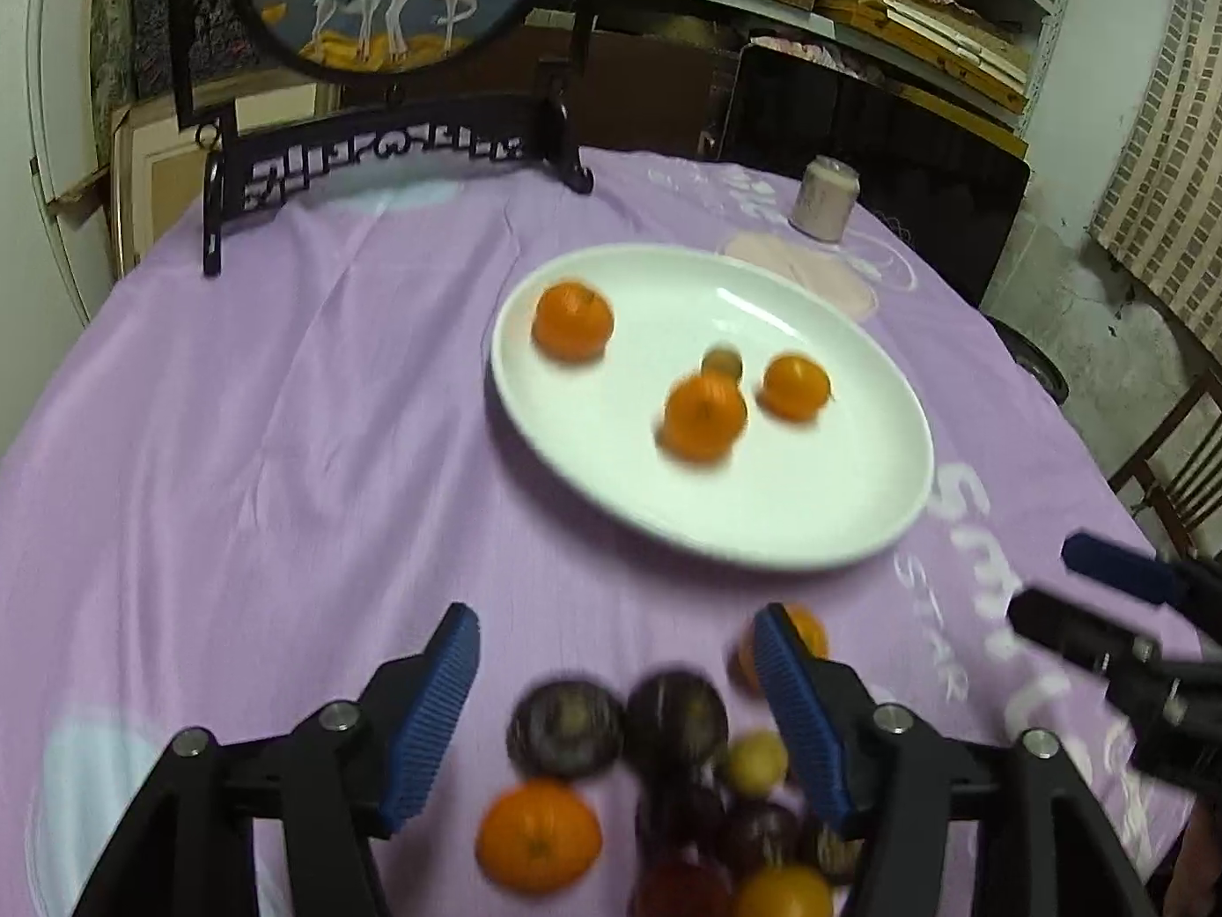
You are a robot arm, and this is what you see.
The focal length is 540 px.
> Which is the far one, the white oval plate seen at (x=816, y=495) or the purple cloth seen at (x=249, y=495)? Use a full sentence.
Of the white oval plate seen at (x=816, y=495) and the purple cloth seen at (x=249, y=495), the more distant from the viewpoint is the white oval plate.
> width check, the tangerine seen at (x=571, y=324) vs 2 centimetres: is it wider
yes
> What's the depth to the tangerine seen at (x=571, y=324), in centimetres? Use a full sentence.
The tangerine seen at (x=571, y=324) is at a depth of 27.9 centimetres.
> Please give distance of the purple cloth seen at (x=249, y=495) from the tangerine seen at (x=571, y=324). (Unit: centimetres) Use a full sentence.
The purple cloth seen at (x=249, y=495) and the tangerine seen at (x=571, y=324) sit about 18.5 centimetres from each other.
